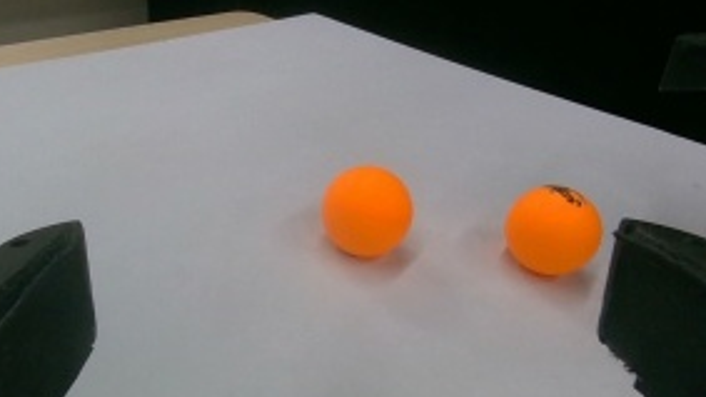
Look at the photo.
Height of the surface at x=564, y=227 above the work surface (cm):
3.2
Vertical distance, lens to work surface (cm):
15.1
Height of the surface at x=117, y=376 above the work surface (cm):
0.0
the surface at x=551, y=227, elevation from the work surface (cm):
3.1
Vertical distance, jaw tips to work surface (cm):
8.2
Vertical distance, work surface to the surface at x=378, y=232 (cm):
2.1
